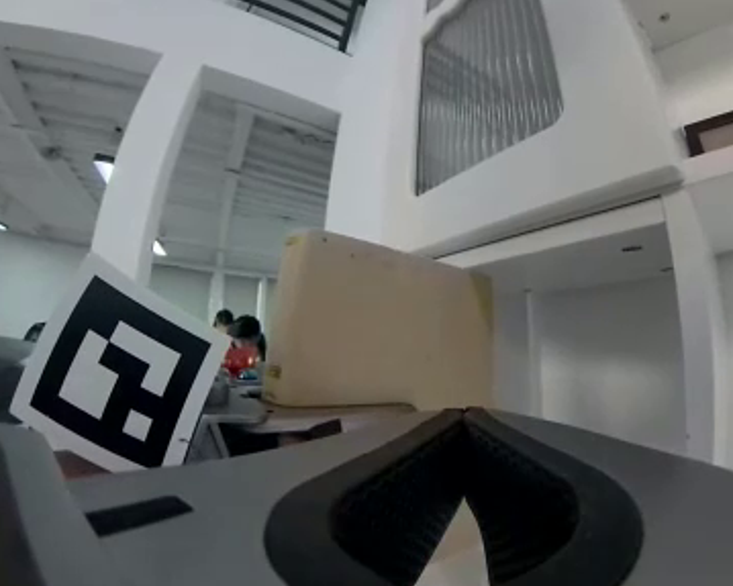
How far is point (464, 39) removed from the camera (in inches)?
10.21

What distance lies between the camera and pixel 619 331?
0.960 feet

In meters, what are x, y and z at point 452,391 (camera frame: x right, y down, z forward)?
(0.057, 0.070, 0.210)

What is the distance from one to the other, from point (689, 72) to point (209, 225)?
161.89 inches

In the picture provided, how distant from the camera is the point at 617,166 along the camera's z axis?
0.380 feet

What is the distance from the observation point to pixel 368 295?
0.192 metres

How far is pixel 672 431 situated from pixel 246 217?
12.139 feet

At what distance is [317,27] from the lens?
175.3 centimetres

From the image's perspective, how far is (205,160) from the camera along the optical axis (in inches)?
91.22

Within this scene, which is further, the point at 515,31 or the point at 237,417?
the point at 515,31

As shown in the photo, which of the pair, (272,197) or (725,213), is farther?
(272,197)

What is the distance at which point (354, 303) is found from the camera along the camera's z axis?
0.623 feet

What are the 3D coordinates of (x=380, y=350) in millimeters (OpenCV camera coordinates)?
(8, 35, 192)

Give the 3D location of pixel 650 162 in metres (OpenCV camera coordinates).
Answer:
(0.135, -0.064, 0.099)

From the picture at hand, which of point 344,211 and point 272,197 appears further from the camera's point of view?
point 272,197

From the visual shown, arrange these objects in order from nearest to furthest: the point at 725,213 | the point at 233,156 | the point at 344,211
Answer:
the point at 725,213 < the point at 344,211 < the point at 233,156

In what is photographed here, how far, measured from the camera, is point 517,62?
0.189 m

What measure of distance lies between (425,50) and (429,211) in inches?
9.82

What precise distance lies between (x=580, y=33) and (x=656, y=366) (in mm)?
355

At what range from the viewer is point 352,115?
1419 millimetres

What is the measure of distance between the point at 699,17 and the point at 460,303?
0.493m

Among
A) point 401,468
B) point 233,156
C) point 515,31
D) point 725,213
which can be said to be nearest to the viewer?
point 401,468

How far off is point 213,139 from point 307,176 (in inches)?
32.40
